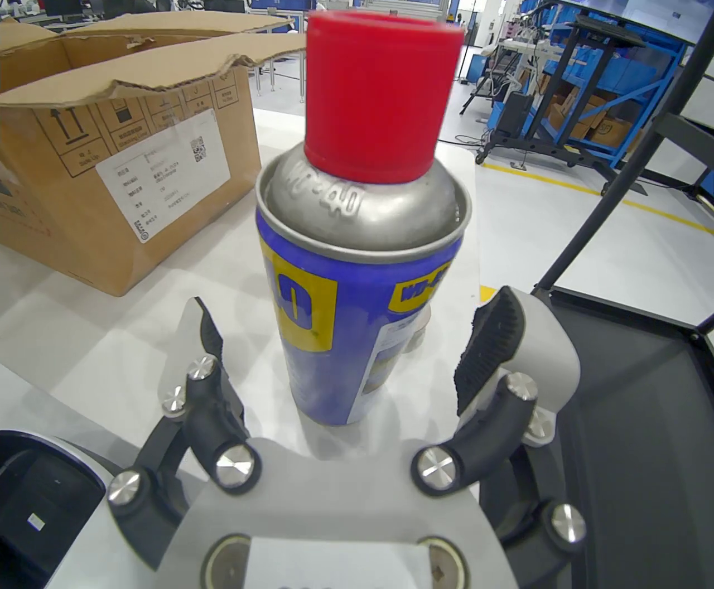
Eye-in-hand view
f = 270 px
Along the camera's viewing axis, the spot at pixel x=127, y=181 is 20.1 cm out.
Along the camera's viewing axis, the spot at pixel x=90, y=497 is 37.0 cm out.
Along the camera's viewing axis, the spot at pixel x=228, y=392 is 8.3 cm out.
